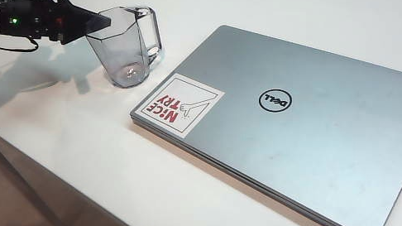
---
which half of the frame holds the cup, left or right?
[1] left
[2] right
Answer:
1
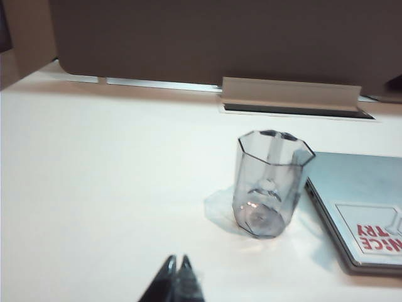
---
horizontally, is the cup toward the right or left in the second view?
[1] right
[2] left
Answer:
1
